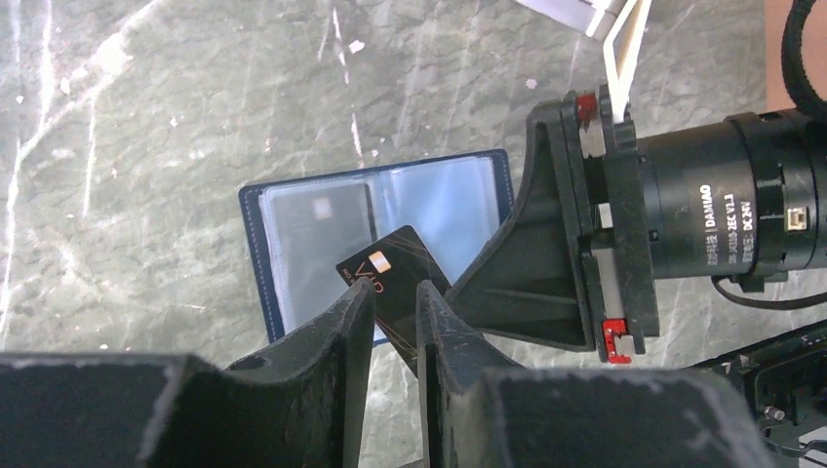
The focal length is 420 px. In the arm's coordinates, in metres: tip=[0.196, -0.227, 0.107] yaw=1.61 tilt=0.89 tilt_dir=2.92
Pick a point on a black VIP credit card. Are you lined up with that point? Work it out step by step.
Black VIP credit card: pixel (397, 263)
Spot straight below the gripper: (357, 263)
Offset right in the image ≈ 0.023 m
Offset up in the image ≈ -0.001 m
Image right, in the arm's axes = (cos(yaw), sin(yaw)) = (cos(1.61), sin(1.61)) = (-0.039, 0.999)
Image up, in the arm's axes = (-sin(yaw), cos(yaw)) = (-0.999, -0.039)
Move = offset right × image right + offset up × image up = 0.023 × (-0.039, 0.999) + (-0.001) × (-0.999, -0.039) = (0.000, 0.023) m
New position = tip + move = (0.196, -0.227) + (0.000, 0.023) = (0.196, -0.204) m
Length of the move = √(0.000² + 0.023²) = 0.023 m
Lined up (within 0.02 m)? 0.023 ≥ 0.02, so no
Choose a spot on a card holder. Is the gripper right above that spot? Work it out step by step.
Card holder: pixel (320, 216)
Spot straight below the gripper: (357, 263)
Offset right in the image ≈ -0.018 m
Offset up in the image ≈ 0.025 m
Image right, in the arm's axes = (cos(yaw), sin(yaw)) = (cos(1.61), sin(1.61)) = (-0.039, 0.999)
Image up, in the arm's axes = (-sin(yaw), cos(yaw)) = (-0.999, -0.039)
Move = offset right × image right + offset up × image up = -0.018 × (-0.039, 0.999) + 0.025 × (-0.999, -0.039) = (-0.024, -0.019) m
New position = tip + move = (0.196, -0.227) + (-0.024, -0.019) = (0.172, -0.246) m
Length of the move = √((-0.024)² + (-0.019)²) = 0.031 m
Lined up (within 0.02 m)? 0.031 ≥ 0.02, so no
